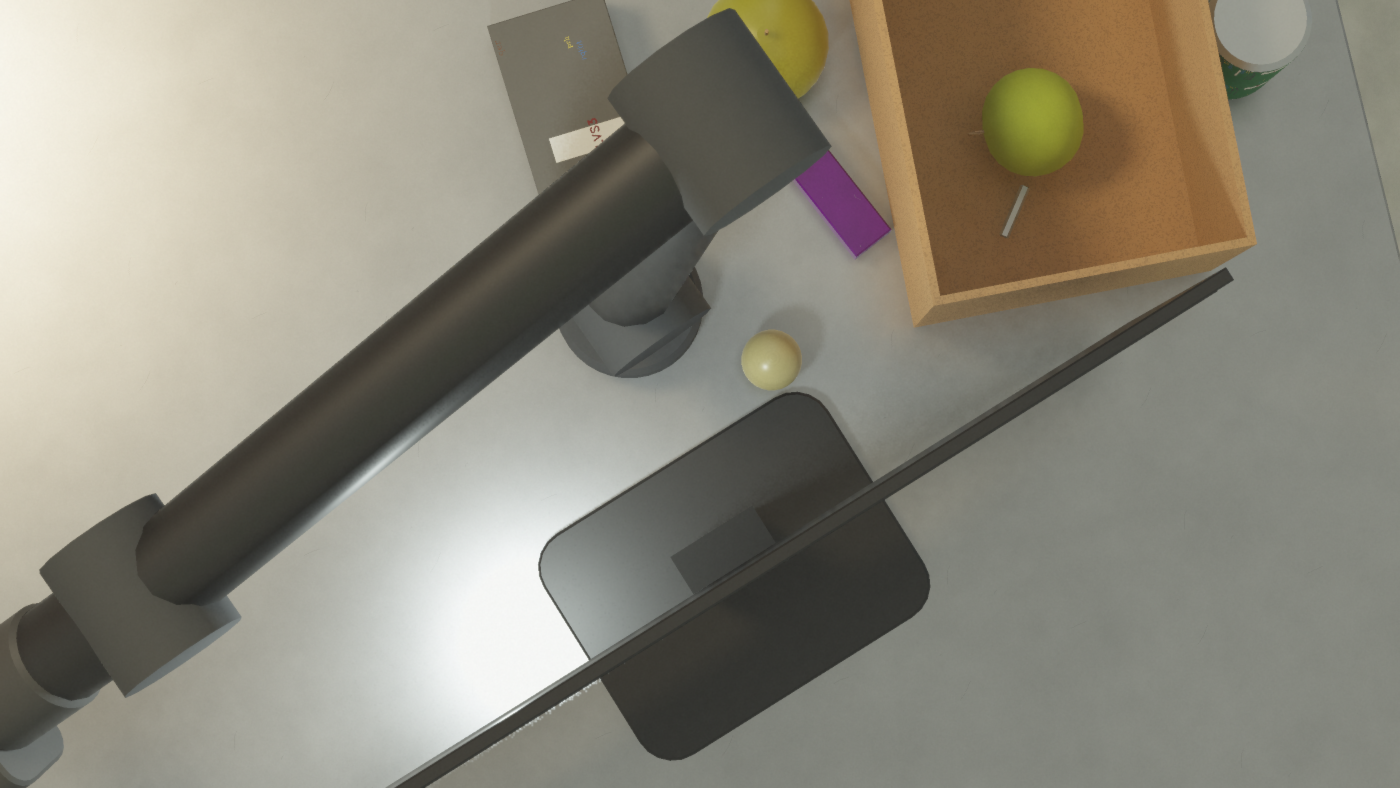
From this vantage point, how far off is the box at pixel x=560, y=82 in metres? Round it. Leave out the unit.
2.0
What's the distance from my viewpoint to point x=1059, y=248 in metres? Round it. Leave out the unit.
2.0
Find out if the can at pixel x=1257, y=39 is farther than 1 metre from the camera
yes
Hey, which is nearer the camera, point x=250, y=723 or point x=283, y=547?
point x=283, y=547
